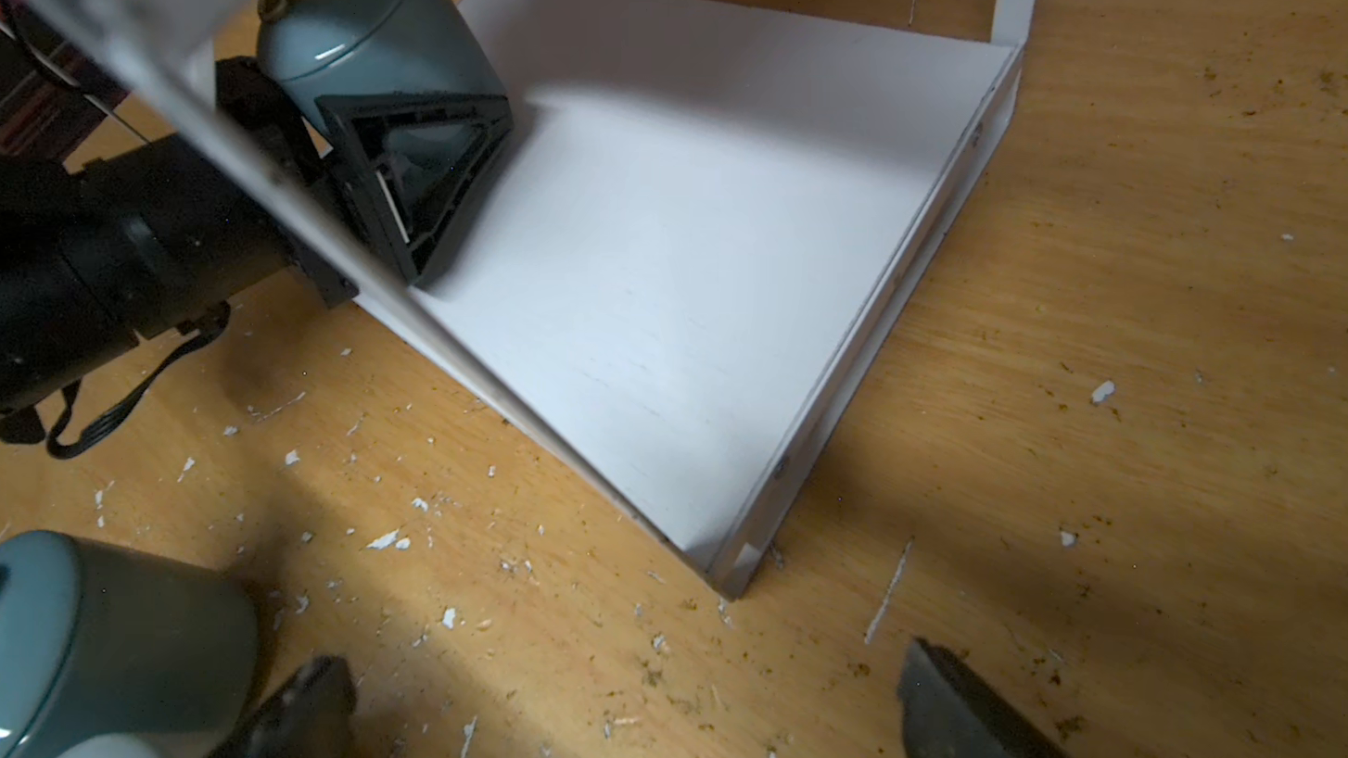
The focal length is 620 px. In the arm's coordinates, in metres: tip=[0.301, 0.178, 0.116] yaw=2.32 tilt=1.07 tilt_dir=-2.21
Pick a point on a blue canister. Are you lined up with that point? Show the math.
Blue canister: pixel (83, 639)
Going straight down, the gripper lands at: (735, 725)
Gap right in the image ≈ -0.188 m
Gap up in the image ≈ 0.020 m
Image right, in the arm's axes = (cos(yaw), sin(yaw)) = (cos(2.32), sin(2.32)) = (-0.681, 0.732)
Image up, in the arm's axes = (-sin(yaw), cos(yaw)) = (-0.732, -0.681)
Move = gap right * image right + gap up * image up = -0.188 * (-0.681, 0.732) + 0.020 * (-0.732, -0.681) = (0.113, -0.151) m
New position = tip + move = (0.301, 0.178) + (0.113, -0.151) = (0.414, 0.027) m
Distance to move = sqrt(0.113^2 + (-0.151)^2) = 0.189 m
Lined up (within 0.02 m)? 0.189 >= 0.02, so no
